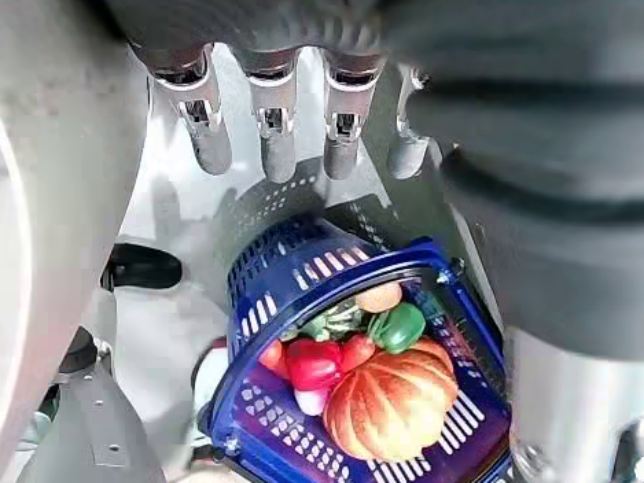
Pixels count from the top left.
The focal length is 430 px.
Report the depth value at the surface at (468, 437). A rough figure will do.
0.60 m
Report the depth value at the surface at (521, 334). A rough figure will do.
0.08 m
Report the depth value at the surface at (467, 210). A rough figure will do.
0.07 m
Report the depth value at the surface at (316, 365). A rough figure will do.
0.59 m
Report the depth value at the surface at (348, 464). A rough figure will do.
0.63 m
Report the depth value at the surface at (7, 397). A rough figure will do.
0.08 m
